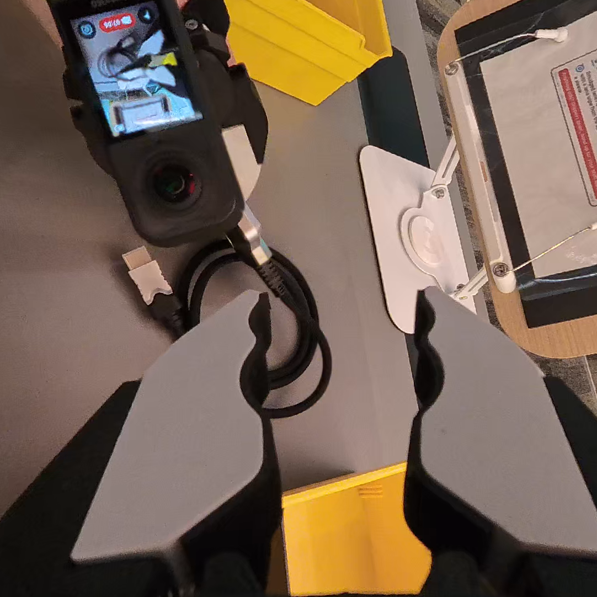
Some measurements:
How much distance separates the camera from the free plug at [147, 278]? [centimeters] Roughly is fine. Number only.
31
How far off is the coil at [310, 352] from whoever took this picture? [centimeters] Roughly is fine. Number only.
37
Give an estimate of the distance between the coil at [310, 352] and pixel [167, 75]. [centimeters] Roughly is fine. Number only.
24
